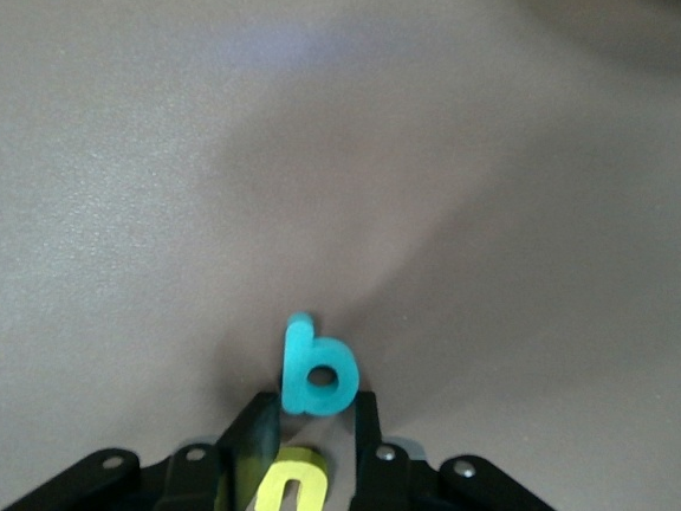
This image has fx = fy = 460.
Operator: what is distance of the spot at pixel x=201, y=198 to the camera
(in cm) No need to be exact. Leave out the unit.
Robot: 14
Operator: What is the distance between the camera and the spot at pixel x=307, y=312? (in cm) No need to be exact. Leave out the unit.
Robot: 15
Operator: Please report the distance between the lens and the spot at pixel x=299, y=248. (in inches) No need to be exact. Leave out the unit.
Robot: 6
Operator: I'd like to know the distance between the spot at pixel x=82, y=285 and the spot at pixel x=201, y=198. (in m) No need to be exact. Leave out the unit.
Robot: 0.05
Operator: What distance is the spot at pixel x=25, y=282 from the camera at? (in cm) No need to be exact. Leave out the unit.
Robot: 14
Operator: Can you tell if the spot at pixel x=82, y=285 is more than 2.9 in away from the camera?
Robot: yes
